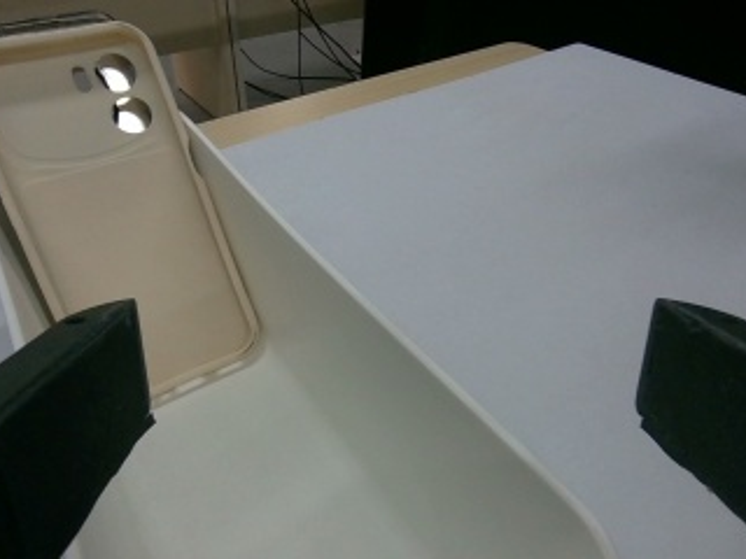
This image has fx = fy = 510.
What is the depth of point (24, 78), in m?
0.222
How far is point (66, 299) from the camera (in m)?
0.228
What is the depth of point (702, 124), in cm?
47.7
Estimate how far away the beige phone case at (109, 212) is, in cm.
22.9
